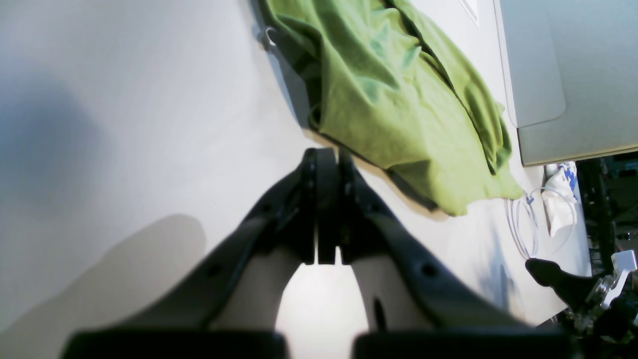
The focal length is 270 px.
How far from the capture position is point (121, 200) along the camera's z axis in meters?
0.135

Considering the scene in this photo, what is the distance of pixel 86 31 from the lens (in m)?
0.136

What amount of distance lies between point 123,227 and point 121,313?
0.135 feet

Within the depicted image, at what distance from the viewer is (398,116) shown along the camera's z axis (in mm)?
232

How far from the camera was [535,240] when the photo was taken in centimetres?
65.6

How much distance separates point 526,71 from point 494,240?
52.8 centimetres

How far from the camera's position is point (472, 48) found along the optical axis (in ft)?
1.821

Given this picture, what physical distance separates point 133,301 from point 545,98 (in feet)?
2.940

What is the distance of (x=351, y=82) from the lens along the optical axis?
0.677 feet

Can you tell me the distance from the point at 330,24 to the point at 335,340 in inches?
10.34

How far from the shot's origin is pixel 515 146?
26.72 inches

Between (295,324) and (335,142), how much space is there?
149mm

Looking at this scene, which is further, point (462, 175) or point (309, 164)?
point (462, 175)

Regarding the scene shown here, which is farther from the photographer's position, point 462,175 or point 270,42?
point 462,175

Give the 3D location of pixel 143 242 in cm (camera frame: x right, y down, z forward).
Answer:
(-9.3, 3.1, 13.9)

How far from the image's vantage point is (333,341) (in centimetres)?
20.9

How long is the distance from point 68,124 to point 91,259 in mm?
64

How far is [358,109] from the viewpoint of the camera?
0.211 meters

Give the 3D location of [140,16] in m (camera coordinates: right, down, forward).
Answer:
(-0.105, -0.095, 0.153)

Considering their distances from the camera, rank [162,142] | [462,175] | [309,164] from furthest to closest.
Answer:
[462,175] > [162,142] > [309,164]

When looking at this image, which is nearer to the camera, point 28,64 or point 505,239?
point 28,64

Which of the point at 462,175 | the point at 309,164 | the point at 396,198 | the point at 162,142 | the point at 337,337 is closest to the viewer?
the point at 309,164

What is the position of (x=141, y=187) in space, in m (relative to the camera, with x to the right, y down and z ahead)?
(-0.096, 0.003, 0.142)
